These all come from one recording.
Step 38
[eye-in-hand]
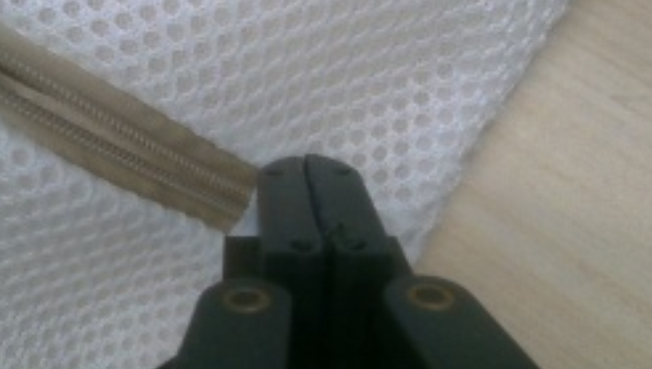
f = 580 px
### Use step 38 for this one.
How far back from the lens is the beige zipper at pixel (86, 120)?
Approx. 11.0 cm

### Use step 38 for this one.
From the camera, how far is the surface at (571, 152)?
Approx. 11.2 cm

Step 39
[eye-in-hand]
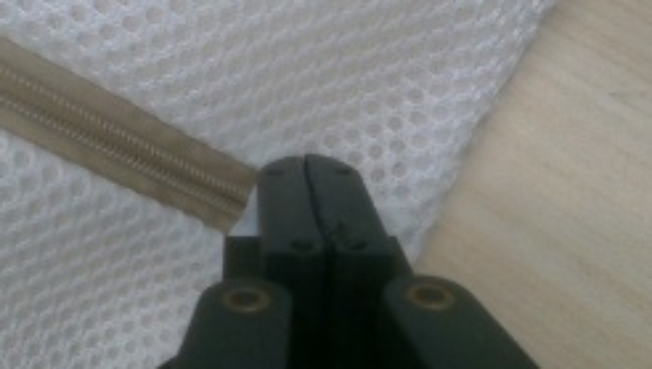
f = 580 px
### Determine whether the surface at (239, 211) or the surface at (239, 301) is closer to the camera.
The surface at (239, 301)

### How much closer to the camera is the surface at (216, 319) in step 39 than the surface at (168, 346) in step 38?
3.7 cm

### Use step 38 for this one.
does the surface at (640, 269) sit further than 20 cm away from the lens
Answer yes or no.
No

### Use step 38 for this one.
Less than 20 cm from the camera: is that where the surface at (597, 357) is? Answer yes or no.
Yes

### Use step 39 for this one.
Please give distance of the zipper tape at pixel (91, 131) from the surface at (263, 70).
Approx. 3.7 cm

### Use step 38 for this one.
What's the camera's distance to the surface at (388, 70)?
Approx. 11.6 cm

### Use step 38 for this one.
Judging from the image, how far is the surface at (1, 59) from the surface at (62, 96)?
Approx. 1.6 cm

